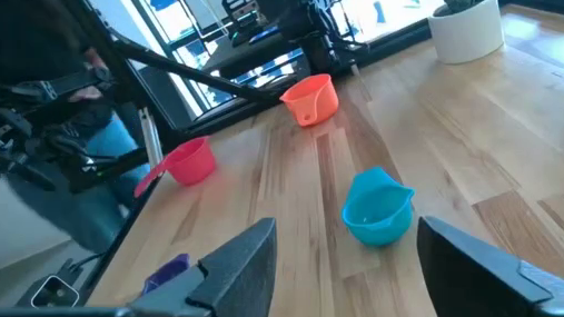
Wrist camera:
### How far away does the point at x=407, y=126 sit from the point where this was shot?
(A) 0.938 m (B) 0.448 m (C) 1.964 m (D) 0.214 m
B

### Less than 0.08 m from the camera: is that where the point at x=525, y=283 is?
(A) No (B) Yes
B

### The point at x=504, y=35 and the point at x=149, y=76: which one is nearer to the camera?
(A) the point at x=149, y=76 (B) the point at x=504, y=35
B

